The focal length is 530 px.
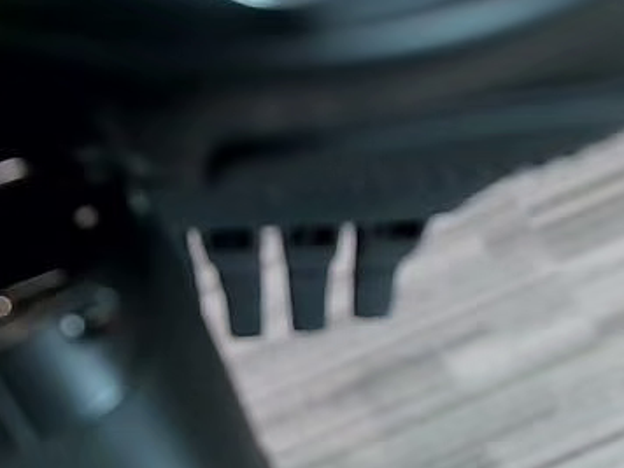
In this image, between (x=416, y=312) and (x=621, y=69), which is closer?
(x=621, y=69)

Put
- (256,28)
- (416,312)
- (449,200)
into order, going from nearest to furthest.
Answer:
(256,28)
(449,200)
(416,312)

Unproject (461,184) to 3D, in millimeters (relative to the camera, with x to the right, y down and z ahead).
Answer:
(18, -6, 64)

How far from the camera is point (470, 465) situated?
53.4cm

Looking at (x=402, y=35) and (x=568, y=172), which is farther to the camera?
(x=568, y=172)

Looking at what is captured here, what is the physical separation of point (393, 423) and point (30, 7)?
0.56 m

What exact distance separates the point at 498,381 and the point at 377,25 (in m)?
0.58

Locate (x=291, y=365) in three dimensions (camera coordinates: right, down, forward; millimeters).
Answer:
(-23, 147, 578)

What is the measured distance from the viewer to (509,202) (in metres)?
0.62

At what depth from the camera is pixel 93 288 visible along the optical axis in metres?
0.05

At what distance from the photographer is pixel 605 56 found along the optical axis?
5.4 cm

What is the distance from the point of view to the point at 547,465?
53.1 centimetres

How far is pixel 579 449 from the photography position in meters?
0.53

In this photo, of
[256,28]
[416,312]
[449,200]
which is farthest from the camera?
[416,312]

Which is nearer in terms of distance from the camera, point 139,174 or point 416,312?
point 139,174

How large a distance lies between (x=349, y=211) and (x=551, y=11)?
0.092 ft

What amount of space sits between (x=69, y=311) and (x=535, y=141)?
5.1 centimetres

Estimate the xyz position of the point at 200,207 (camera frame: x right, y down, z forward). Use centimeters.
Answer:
(-1.3, -0.3, 6.1)

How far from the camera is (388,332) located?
0.58 metres

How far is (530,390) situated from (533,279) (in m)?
0.12

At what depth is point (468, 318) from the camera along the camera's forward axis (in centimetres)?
58.4

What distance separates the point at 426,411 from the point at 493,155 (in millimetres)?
544

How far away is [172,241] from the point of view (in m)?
0.06
